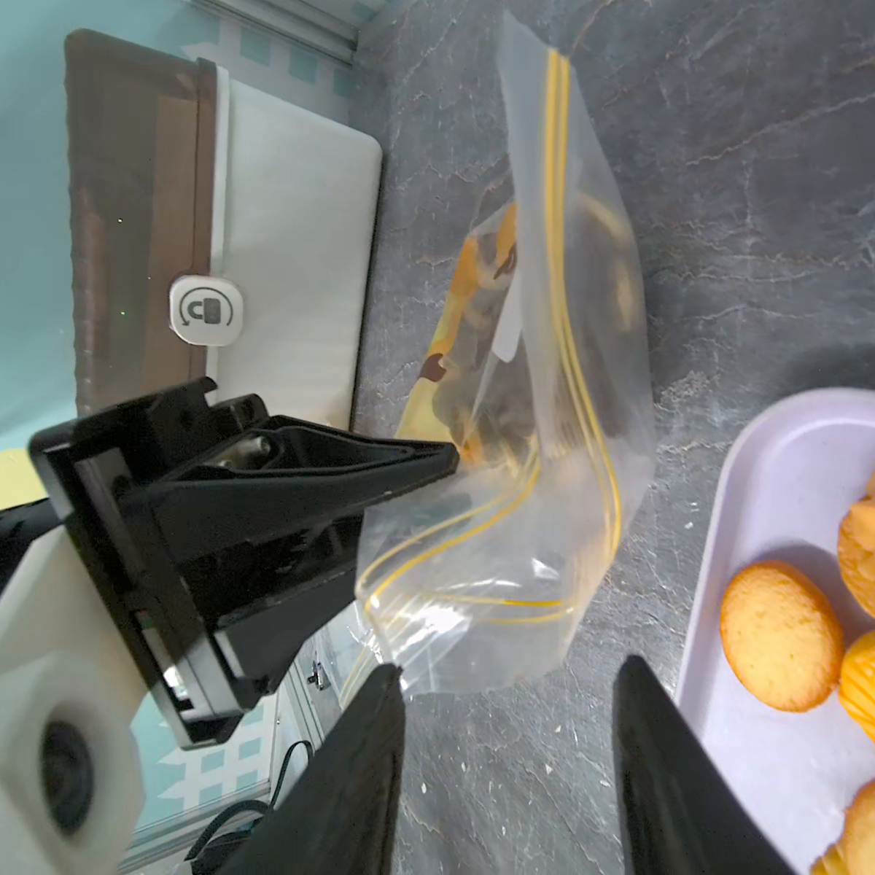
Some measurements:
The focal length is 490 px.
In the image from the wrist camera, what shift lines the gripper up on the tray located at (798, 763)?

9.7 centimeters right, 7.8 centimeters down

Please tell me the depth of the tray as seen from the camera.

16.2 centimeters

